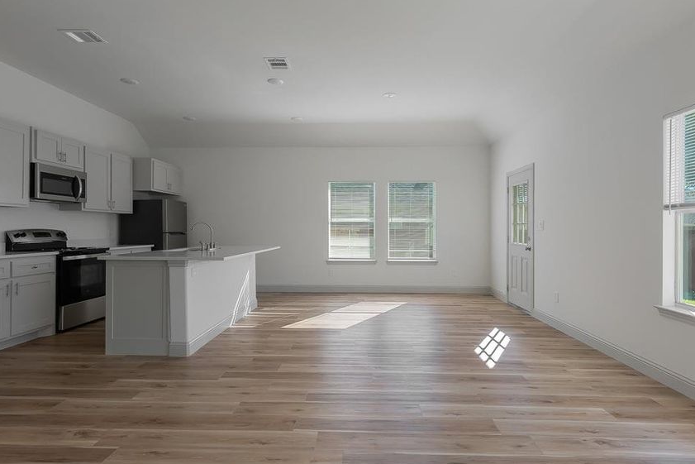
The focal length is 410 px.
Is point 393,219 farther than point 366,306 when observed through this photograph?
Yes

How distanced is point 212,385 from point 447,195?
221 inches

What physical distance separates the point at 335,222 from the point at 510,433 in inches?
226

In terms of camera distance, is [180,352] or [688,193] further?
[180,352]

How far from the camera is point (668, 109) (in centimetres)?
306

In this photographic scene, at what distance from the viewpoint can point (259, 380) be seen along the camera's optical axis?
3.28 meters

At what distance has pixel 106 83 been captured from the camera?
517cm

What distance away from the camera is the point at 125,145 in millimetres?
6929

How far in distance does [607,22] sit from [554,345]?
2.97 m

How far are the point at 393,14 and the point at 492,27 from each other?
0.90 metres

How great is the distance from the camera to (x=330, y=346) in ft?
13.8

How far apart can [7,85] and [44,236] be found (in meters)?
1.72

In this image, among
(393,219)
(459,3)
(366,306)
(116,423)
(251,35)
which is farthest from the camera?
(393,219)

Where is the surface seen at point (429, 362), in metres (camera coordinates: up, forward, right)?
(-1.17, 3.67, 0.73)

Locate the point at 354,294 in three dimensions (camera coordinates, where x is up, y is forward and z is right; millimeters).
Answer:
(-1137, 7581, 140)

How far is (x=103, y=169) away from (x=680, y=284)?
6693mm

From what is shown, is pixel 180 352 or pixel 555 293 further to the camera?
pixel 555 293

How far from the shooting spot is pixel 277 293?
771 cm

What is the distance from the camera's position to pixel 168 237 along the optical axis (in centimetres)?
689

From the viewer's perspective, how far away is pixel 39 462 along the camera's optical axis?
2.13m

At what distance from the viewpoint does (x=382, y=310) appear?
6026 mm

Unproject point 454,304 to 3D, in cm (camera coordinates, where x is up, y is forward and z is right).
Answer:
(-114, 645, 168)

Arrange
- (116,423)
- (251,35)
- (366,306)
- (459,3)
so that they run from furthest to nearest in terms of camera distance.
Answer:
(366,306) → (251,35) → (459,3) → (116,423)
